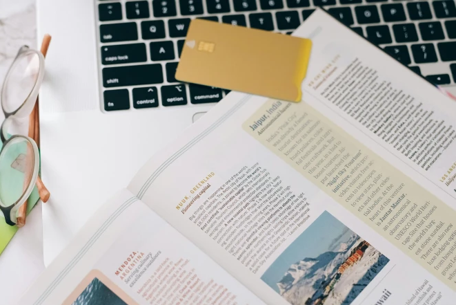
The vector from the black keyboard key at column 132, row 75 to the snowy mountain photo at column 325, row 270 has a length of 0.18 m.
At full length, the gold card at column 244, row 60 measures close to 0.09 m.
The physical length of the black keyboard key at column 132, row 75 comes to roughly 0.04 m.
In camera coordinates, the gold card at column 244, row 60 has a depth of 0.51 m.
